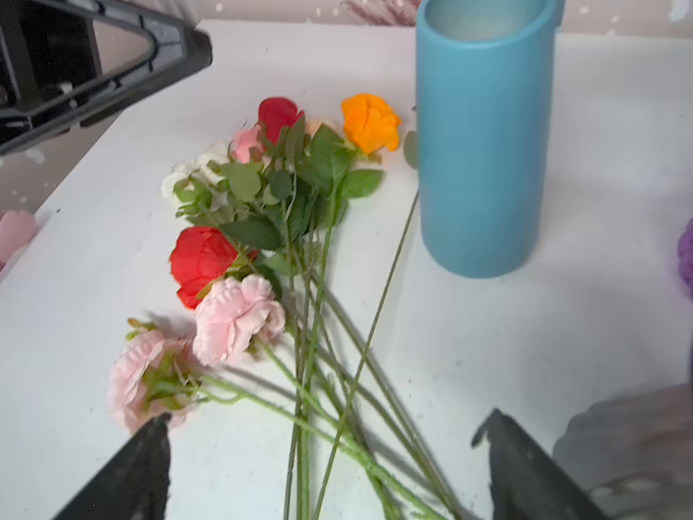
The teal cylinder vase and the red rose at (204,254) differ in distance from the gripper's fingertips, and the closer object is the teal cylinder vase.
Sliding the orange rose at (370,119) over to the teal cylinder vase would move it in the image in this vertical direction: up.
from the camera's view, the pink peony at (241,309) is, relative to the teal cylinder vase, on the left.
